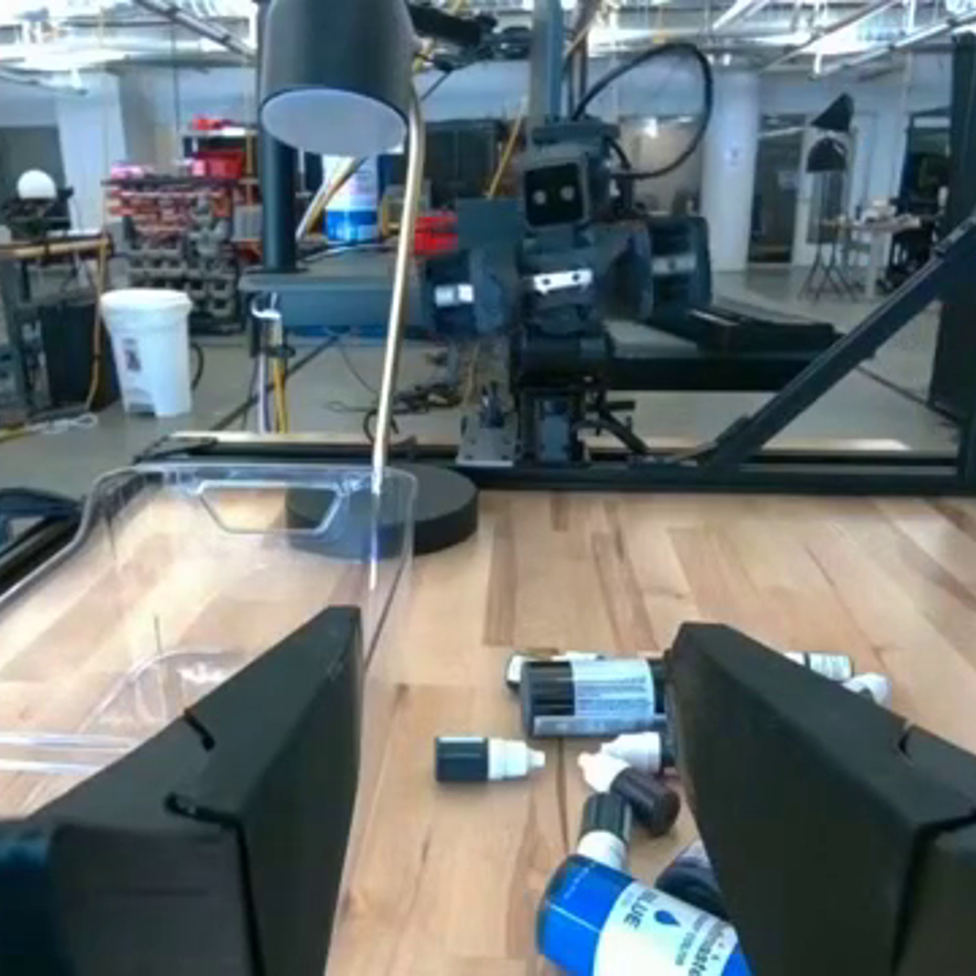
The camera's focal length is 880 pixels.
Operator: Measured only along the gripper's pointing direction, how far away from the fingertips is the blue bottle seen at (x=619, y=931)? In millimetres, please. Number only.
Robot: 103
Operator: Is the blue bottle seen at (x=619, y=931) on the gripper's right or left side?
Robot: right
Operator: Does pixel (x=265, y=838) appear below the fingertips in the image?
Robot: yes
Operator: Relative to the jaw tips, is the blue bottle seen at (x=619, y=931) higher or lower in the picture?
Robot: lower
